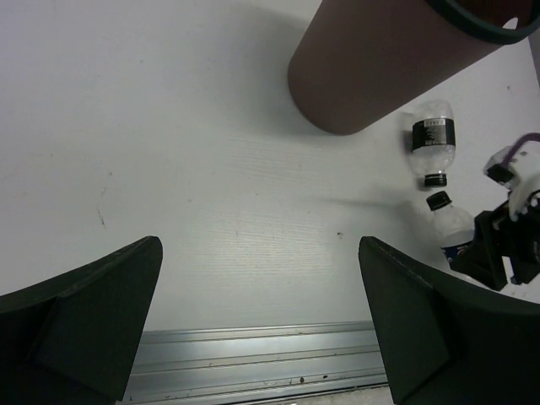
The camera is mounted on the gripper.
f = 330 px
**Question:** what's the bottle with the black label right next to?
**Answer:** another plastic bottle

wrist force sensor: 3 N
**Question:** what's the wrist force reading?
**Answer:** 3 N

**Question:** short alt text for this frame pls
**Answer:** Wrist view of bottles beside a brown bin

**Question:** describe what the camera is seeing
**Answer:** A brown bin and two clear plastic bottles with black caps are on a scuffed white surface, with a black robotic gripper at the right edge and the camera's own dark gripper fingers at the bottom.

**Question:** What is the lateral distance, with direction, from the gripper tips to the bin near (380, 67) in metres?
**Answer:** From here, 0.116 m to the right.

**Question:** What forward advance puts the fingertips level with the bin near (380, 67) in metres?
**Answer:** Looks like 0.239 m.

